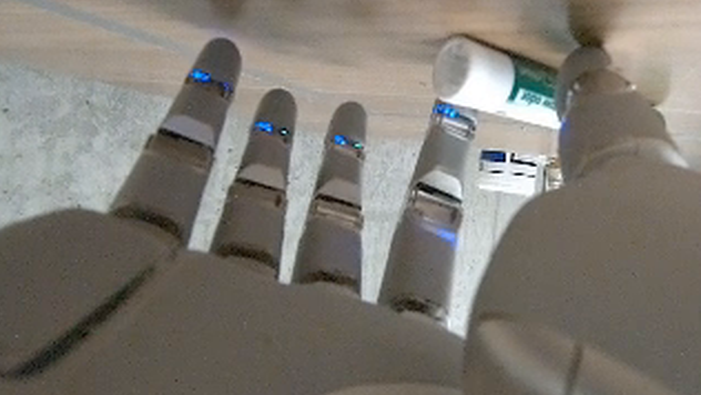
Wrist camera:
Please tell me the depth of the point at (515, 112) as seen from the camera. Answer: 149 mm
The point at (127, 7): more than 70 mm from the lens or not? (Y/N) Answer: Y
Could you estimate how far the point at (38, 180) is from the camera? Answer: 419 mm
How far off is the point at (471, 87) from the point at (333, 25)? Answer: 46 mm
